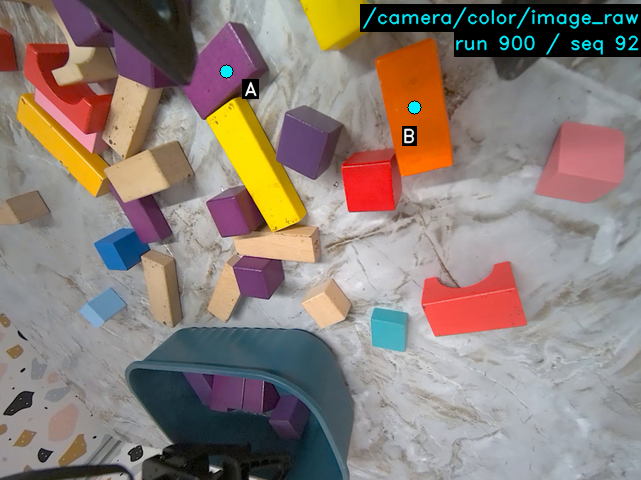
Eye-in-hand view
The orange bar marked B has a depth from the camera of 0.151 m.
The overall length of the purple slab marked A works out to 0.058 m.
